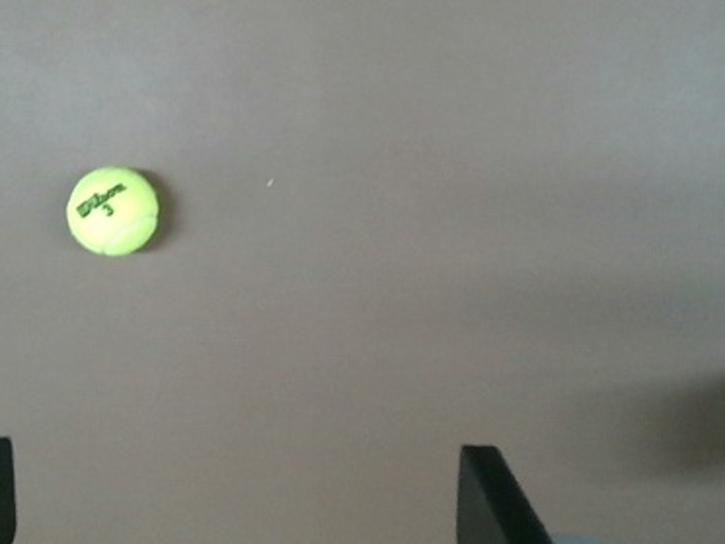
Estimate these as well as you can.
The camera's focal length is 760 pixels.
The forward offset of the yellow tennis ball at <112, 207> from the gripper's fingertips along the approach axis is 15.9 inches.
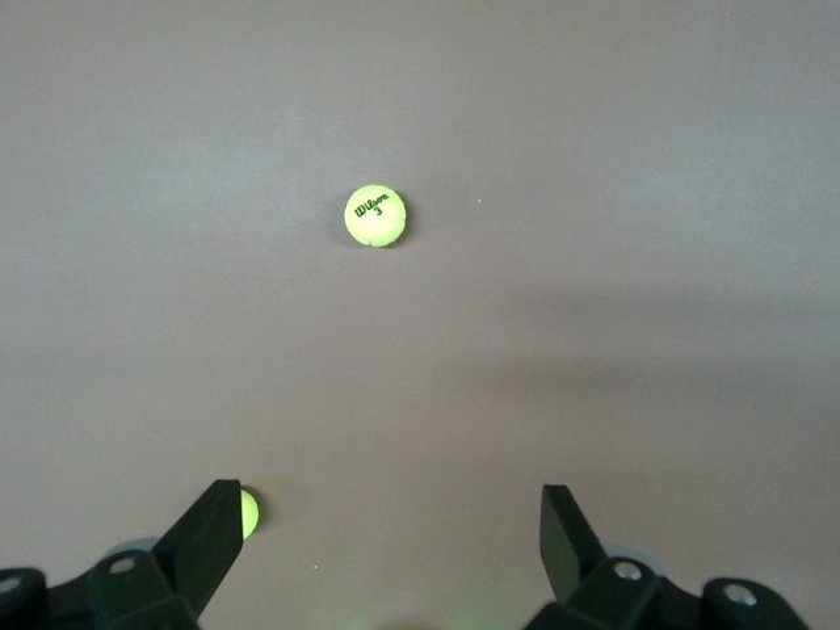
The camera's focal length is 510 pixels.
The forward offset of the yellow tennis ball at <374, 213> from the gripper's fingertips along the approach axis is 15.8 inches.
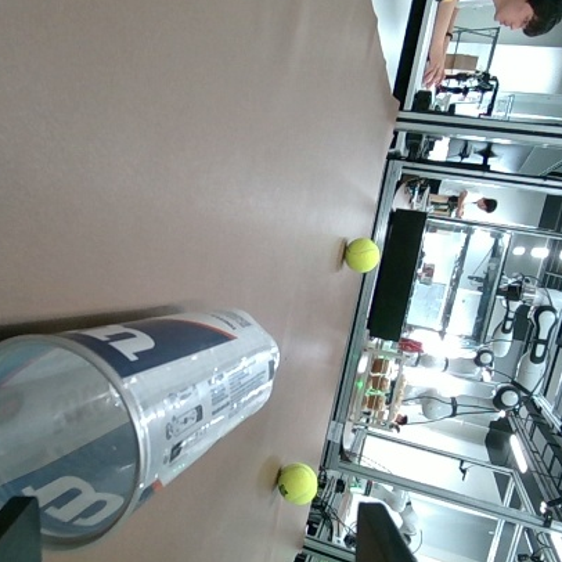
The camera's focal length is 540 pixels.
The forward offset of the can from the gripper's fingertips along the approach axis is 4.1 inches.
